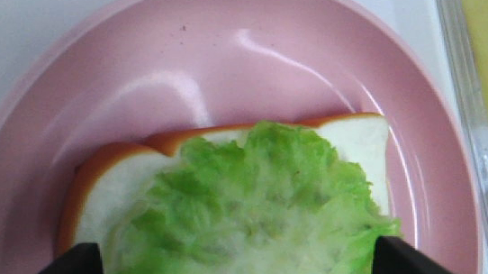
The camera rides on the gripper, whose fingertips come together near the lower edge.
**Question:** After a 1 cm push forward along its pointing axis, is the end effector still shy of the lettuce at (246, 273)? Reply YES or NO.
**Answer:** YES

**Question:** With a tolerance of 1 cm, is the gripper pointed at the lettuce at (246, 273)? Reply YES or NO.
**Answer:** NO

